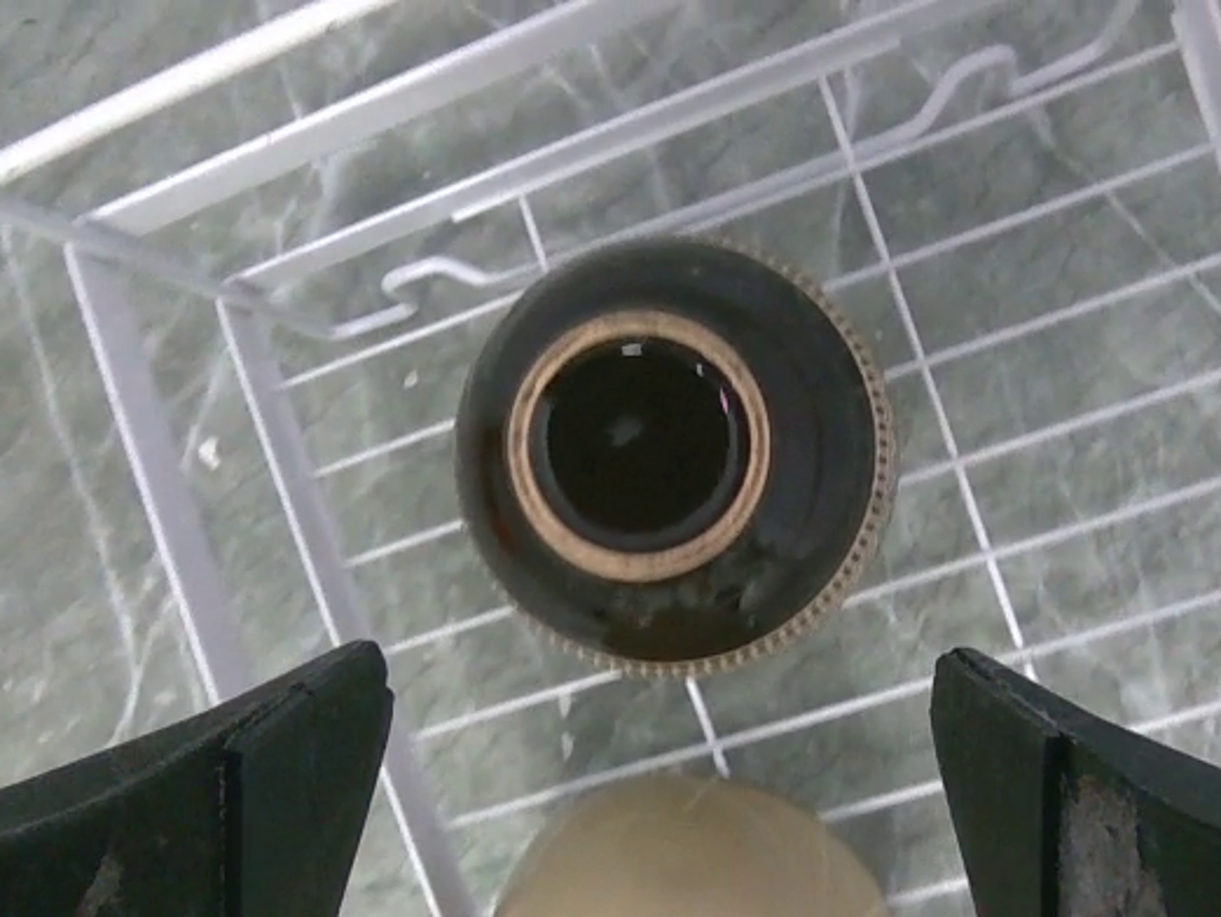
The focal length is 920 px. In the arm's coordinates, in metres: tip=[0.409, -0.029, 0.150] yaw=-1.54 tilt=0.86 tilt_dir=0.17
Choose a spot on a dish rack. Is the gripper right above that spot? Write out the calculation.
Dish rack: pixel (887, 87)
Where the gripper would land: (716, 624)
Offset right in the image ≈ 0.040 m
Offset up in the image ≈ 0.154 m
Image right, in the arm's axes = (cos(yaw), sin(yaw)) = (cos(-1.54), sin(-1.54)) = (0.031, -1.000)
Image up, in the arm's axes = (-sin(yaw), cos(yaw)) = (1.000, 0.031)
Move = offset right · image right + offset up · image up = 0.040 · (0.031, -1.000) + 0.154 · (1.000, 0.031) = (0.155, -0.035) m
Goal = tip + move = (0.409, -0.029) + (0.155, -0.035) = (0.564, -0.064) m
Length of the move = √(0.155² + (-0.035)²) = 0.159 m
Lined up (within 0.02 m)? 0.159 ≥ 0.02, so no
